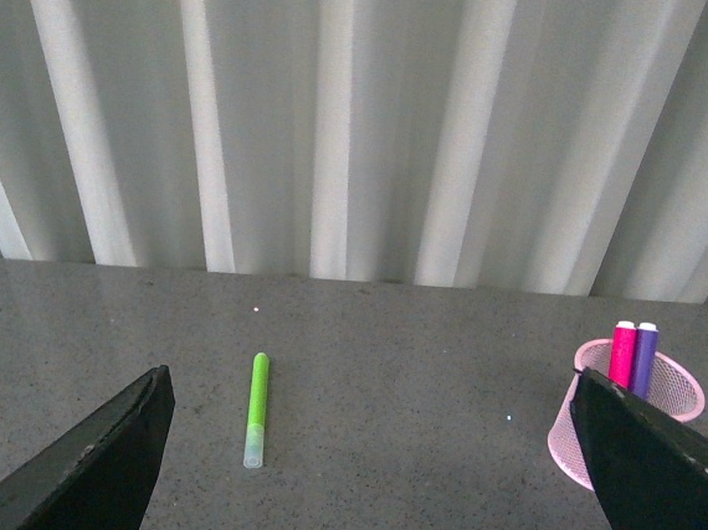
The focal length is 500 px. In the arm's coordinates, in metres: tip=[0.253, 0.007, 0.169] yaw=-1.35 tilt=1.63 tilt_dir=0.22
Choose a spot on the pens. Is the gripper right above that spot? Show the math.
Pens: pixel (640, 355)
Spot straight below the gripper: below the image
Gap right in the image ~ 0.230 m
Gap up in the image ~ 0.219 m
Image right, in the arm's axes = (cos(yaw), sin(yaw)) = (cos(-1.35), sin(-1.35)) = (0.219, -0.976)
Image up, in the arm's axes = (-sin(yaw), cos(yaw)) = (0.976, 0.219)
Move = gap right * image right + gap up * image up = 0.230 * (0.219, -0.976) + 0.219 * (0.976, 0.219) = (0.264, -0.177) m
Target = tip + move = (0.253, 0.007) + (0.264, -0.177) = (0.517, -0.170) m
Distance to move = sqrt(0.264**2 + (-0.177)**2) = 0.318 m
Lined up (within 0.02 m)? 0.318 >= 0.02, so no
